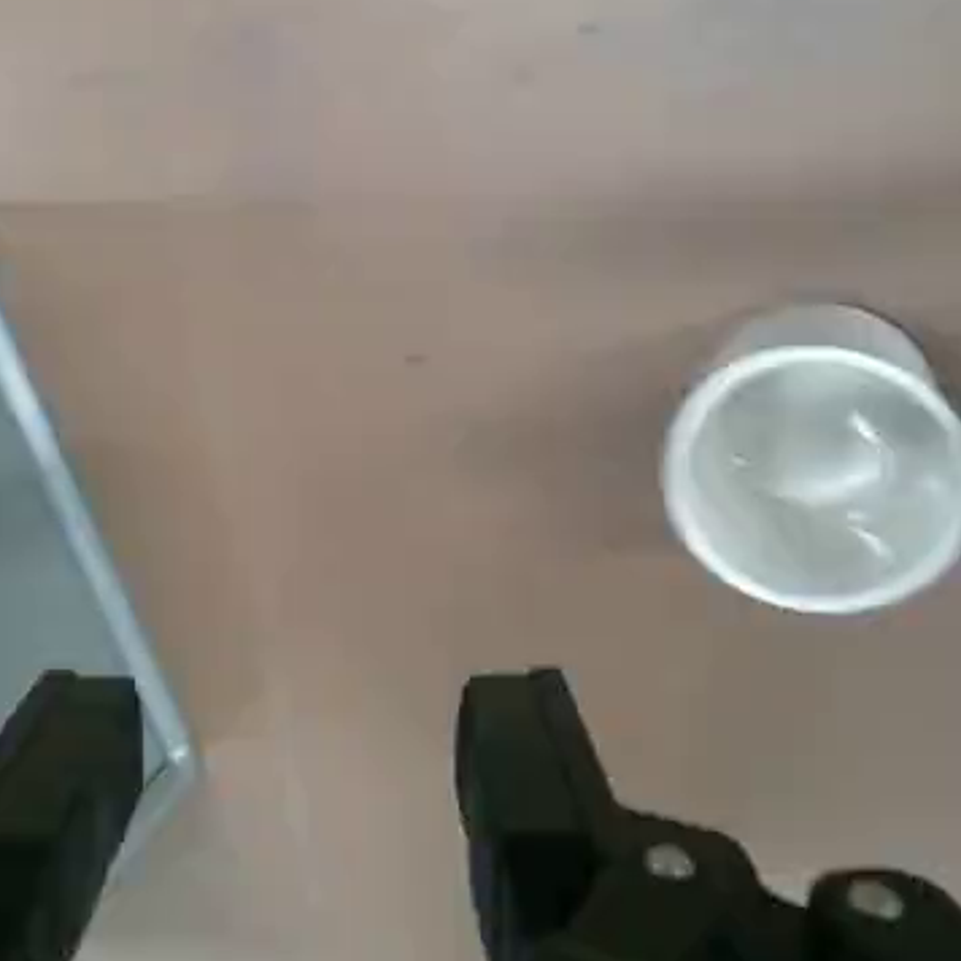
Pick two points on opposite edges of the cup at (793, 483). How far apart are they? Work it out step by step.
Real span ≈ 9.6 cm
Edges: (689, 550), (940, 391)
Span in pixels = √((940 − 689)² + (550 − 391)²) = 297 px
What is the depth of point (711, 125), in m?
0.41
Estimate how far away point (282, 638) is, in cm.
56.0
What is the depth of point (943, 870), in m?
0.46
